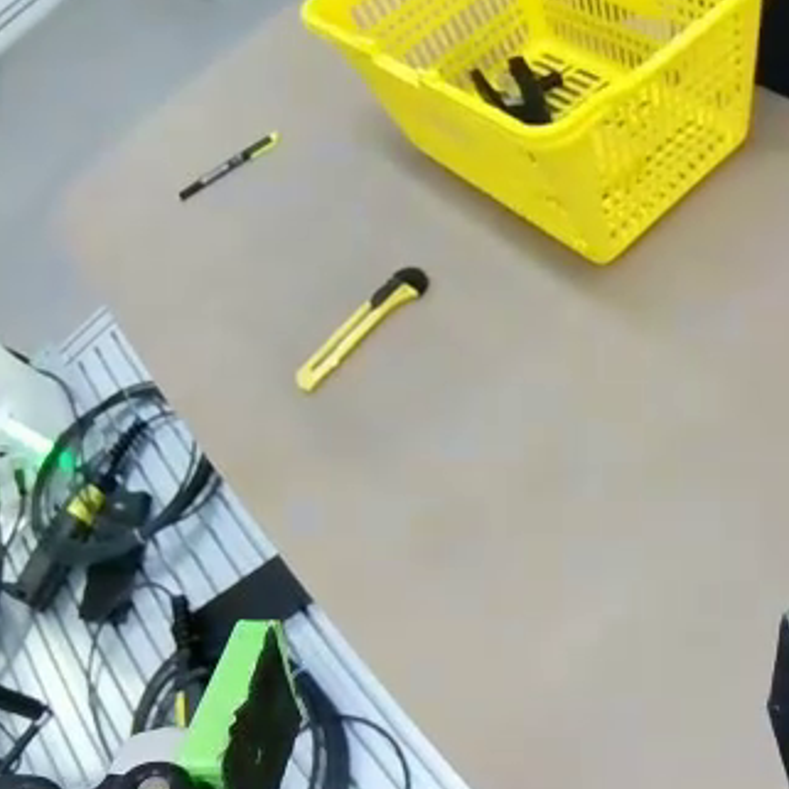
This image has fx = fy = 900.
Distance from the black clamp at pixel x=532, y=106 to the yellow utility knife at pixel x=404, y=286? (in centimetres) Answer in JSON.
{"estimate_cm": 21.0}
